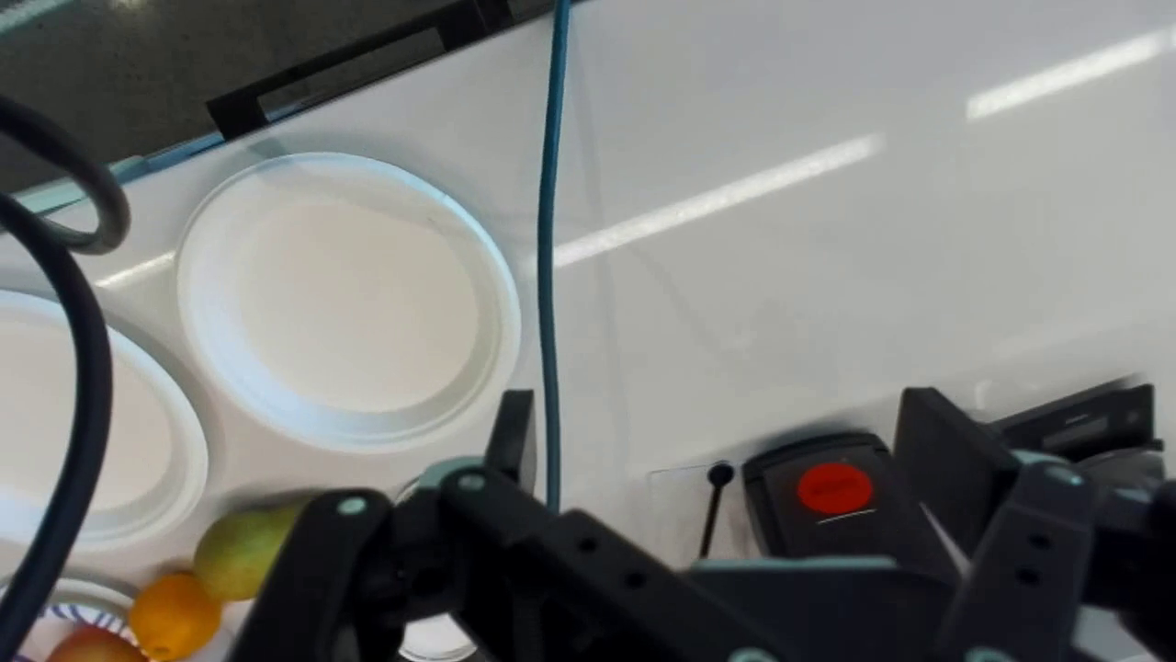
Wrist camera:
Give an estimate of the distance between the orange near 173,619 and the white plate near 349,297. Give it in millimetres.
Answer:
Approximately 308 mm.
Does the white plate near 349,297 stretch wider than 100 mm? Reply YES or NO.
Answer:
YES.
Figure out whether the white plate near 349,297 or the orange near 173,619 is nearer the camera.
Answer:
The white plate is nearer the lens.
